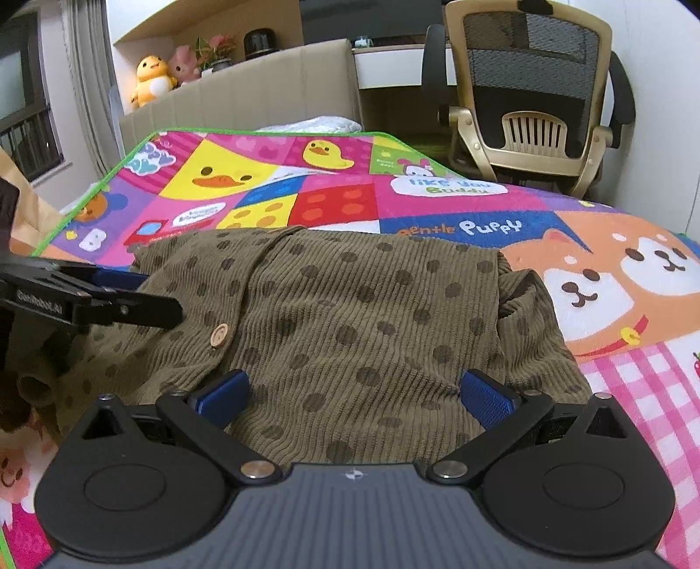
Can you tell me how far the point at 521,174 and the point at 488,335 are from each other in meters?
0.82

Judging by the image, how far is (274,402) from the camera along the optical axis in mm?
130

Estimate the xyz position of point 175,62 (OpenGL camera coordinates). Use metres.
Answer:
(-1.157, 1.527, -1.460)

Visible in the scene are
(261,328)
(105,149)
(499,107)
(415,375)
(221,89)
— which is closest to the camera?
(415,375)

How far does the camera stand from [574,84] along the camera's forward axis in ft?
1.92

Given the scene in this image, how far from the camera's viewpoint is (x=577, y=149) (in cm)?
68.1

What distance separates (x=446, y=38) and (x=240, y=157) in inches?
24.70

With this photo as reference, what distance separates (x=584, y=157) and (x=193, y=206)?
3.104 ft

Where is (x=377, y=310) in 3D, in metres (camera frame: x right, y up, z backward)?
(0.011, -0.006, -0.158)

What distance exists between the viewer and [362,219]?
313 millimetres

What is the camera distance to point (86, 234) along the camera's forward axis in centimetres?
35.5

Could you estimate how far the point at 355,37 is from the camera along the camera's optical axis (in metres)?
1.18

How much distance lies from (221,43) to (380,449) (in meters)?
1.82

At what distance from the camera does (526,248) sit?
0.804 ft

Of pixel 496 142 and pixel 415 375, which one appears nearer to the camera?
pixel 415 375

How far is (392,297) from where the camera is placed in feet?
0.53

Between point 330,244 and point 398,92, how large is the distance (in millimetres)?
1386

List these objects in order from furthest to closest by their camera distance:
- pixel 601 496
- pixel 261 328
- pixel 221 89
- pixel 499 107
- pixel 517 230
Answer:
pixel 221 89 > pixel 499 107 > pixel 517 230 > pixel 261 328 > pixel 601 496

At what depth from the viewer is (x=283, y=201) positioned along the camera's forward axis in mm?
377

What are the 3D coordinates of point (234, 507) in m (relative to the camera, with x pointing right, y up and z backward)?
(-0.020, -0.036, -0.045)

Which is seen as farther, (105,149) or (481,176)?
(105,149)

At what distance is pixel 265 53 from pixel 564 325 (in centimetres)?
193.3

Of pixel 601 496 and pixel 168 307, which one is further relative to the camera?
pixel 168 307
